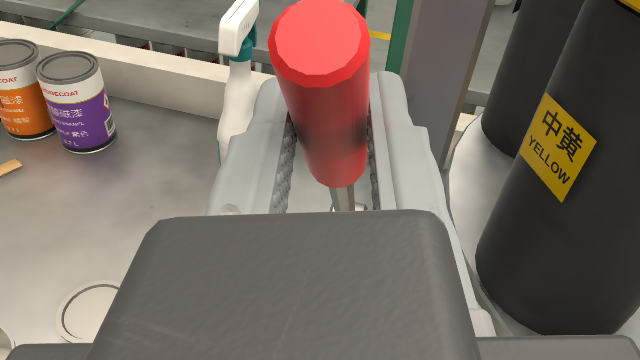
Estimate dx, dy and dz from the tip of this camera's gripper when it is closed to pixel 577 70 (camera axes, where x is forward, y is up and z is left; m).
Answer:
(0.066, 0.024, -0.116)

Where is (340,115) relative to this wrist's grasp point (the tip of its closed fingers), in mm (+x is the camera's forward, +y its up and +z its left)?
(-43, -11, -1)

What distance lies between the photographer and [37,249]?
64.9cm

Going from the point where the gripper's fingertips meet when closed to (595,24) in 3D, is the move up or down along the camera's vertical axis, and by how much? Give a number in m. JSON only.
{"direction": "up", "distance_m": 0.041}

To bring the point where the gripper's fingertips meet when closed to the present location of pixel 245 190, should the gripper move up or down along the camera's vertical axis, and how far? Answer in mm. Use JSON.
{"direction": "down", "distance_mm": 30}

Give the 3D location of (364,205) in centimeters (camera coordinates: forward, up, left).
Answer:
(31.0, -1.6, -2.8)

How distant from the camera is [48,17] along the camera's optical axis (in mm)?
918

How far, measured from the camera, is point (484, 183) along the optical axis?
41.7 cm

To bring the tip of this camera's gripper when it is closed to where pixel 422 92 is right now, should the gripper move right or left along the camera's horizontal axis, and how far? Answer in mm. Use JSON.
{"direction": "right", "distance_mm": 41}

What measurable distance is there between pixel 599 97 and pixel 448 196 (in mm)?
189

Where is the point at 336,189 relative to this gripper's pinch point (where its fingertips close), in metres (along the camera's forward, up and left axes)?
(0.047, -0.031, -0.003)

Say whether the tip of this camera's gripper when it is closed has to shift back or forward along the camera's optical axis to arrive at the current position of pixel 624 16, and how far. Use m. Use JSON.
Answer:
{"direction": "forward", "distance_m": 0.037}

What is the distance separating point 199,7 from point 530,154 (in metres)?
0.81

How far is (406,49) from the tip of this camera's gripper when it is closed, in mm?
61

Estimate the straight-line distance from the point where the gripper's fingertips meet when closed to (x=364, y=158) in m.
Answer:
0.03

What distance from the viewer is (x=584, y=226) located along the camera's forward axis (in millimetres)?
254

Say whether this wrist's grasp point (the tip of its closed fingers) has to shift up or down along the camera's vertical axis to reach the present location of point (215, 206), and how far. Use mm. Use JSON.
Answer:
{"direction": "down", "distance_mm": 33}

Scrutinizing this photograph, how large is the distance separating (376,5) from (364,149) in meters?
3.35

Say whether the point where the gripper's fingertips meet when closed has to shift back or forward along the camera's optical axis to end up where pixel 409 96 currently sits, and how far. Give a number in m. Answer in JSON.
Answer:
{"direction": "forward", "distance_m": 0.055}

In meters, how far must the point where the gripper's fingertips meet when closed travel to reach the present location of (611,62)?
0.13
